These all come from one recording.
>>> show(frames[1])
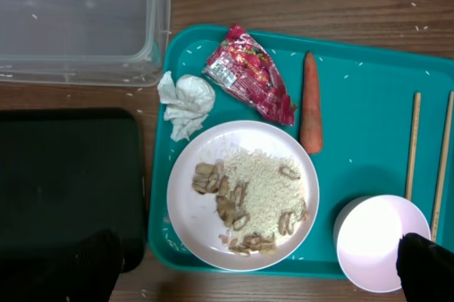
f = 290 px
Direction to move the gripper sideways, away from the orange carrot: left.
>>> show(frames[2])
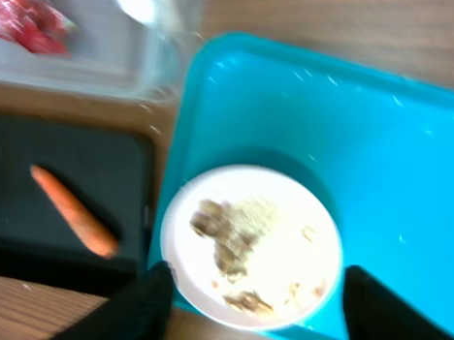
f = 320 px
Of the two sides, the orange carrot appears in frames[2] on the left.
